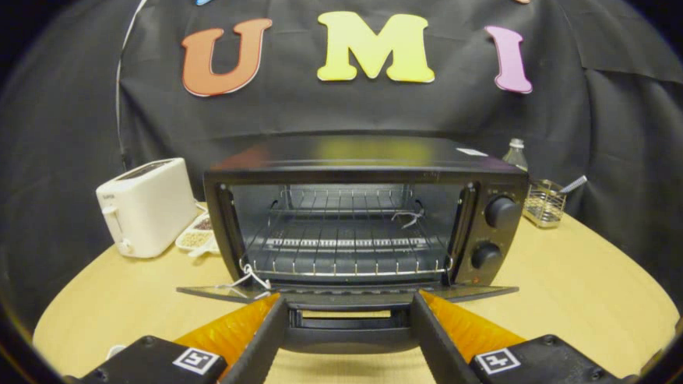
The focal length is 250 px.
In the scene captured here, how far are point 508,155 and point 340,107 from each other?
1.446ft

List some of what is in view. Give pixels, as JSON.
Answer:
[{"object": "toaster oven", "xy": [362, 221]}, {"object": "lowered door", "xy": [347, 293]}]

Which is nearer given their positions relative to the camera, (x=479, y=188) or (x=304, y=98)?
(x=479, y=188)

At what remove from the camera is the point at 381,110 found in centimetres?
65.3

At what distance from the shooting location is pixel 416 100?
2.110ft

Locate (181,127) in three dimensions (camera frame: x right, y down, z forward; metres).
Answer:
(-0.479, -0.230, 0.635)

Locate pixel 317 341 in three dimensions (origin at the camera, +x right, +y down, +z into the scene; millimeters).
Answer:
(-15, 99, 123)

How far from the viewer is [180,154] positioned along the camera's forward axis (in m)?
0.657

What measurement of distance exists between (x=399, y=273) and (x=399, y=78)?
0.594m

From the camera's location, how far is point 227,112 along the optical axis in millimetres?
640

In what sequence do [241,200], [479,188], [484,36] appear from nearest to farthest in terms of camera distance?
[479,188] < [241,200] < [484,36]

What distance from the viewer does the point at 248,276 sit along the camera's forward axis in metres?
0.268

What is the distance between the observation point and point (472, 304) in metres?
0.252

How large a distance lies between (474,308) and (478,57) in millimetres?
775

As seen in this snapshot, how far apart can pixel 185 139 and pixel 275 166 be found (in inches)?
24.31

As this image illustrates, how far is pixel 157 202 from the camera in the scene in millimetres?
356

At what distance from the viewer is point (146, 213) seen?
0.326 metres

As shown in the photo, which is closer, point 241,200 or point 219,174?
point 219,174
